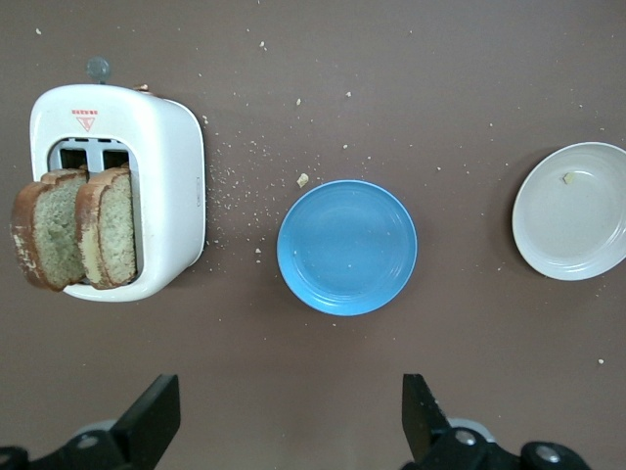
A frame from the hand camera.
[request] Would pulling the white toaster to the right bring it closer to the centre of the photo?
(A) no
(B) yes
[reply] (B) yes
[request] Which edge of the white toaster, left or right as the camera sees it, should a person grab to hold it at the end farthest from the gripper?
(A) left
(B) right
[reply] (A) left
